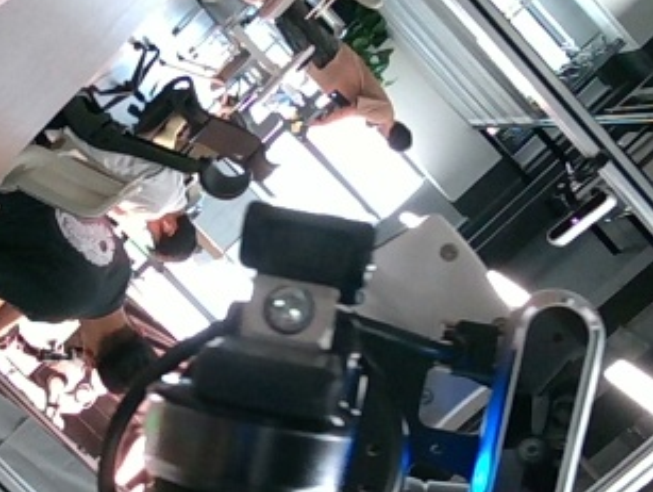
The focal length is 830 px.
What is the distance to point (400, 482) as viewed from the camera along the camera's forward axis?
24.7 centimetres

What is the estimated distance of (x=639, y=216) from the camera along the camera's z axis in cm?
130.1

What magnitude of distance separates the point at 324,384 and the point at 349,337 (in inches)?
1.01

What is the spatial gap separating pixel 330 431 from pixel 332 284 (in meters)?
0.033

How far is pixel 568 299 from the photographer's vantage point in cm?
26.8

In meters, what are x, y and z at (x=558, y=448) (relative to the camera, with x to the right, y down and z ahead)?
(0.072, 0.064, 0.265)

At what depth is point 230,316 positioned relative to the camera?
0.156 meters

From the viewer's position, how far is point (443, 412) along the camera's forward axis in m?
0.295

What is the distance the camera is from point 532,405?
267 millimetres

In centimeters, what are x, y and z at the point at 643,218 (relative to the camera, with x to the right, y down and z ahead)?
(46.5, -3.8, 129.7)

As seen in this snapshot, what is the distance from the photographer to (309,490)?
131mm

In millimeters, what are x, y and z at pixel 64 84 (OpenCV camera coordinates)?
(-406, -251, 1259)

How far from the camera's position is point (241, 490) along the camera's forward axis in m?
0.127

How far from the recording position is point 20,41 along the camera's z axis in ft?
3.157
